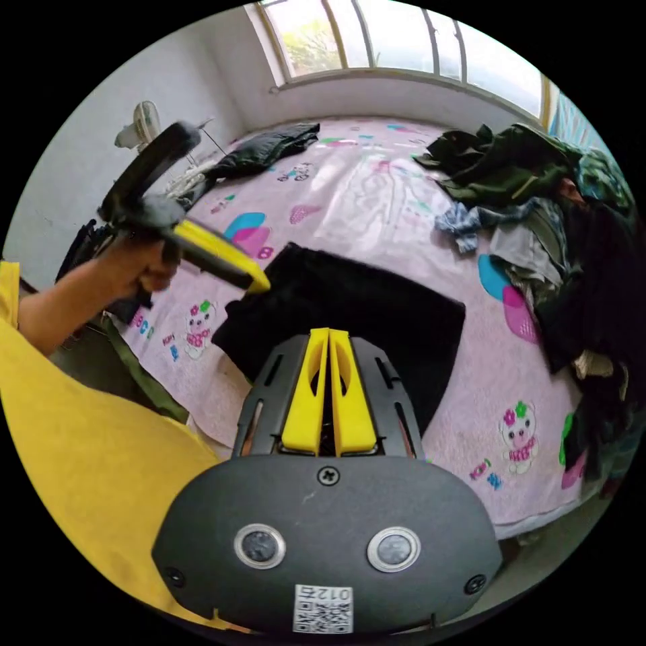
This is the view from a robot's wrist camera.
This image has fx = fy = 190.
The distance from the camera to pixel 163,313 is 42 cm.
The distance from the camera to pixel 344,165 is 54 cm.
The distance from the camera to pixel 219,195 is 64 cm.
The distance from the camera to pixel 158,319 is 42 cm.
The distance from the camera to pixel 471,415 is 23 cm.
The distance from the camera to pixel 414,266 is 34 cm.
